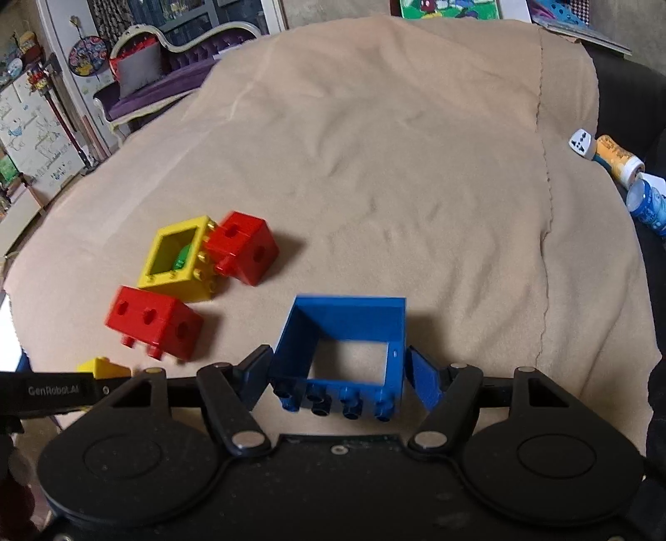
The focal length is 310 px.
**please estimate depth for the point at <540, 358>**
Approx. 6.7 in.

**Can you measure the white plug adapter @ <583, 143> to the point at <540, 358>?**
Approx. 14.9 in.

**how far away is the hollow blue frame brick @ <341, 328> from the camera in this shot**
Approx. 7.3 in.

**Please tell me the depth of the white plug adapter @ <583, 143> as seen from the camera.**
Approx. 13.0 in.

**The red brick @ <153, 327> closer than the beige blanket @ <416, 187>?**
Yes.

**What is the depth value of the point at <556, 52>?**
Approx. 13.3 in.

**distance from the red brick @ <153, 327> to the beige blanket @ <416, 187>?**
Approx. 9.7 in.

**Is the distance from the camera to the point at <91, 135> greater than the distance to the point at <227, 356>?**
Yes.

